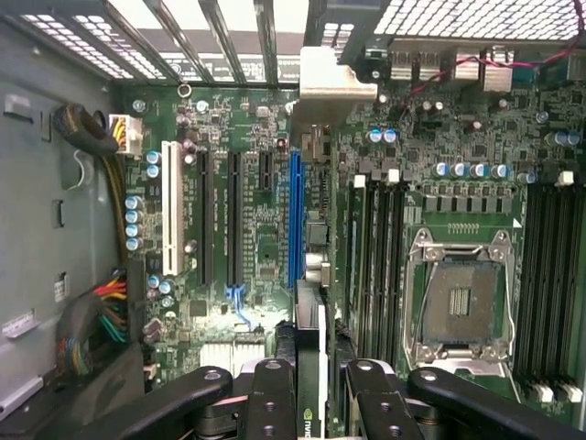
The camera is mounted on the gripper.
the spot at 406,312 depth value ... 25 centimeters
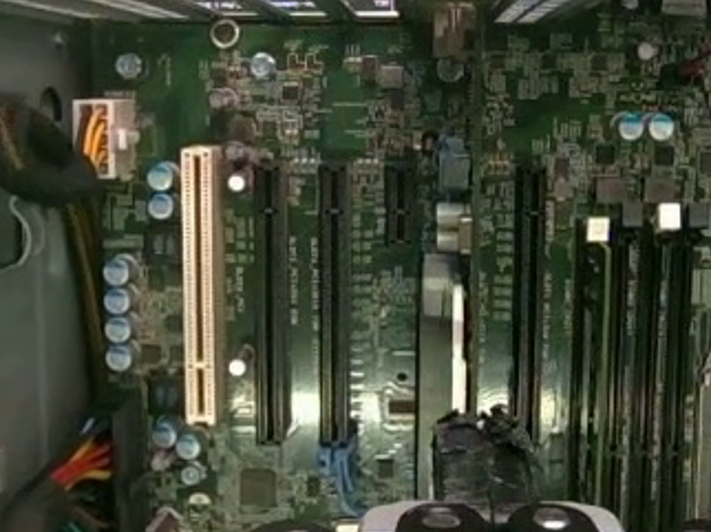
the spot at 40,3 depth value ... 21 centimeters
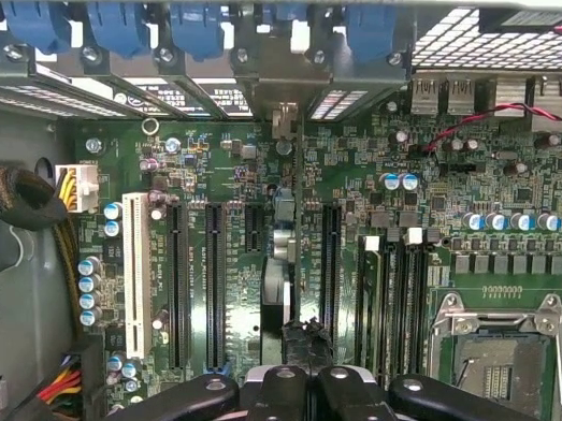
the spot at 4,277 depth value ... 18 centimeters
